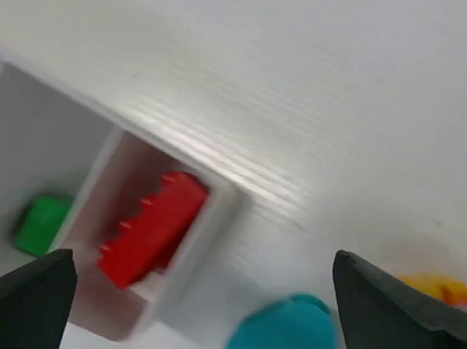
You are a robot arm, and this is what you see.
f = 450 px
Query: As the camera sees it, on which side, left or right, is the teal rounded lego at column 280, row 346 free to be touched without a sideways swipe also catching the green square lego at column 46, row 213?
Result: Right
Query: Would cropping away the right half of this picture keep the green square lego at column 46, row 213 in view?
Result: Yes
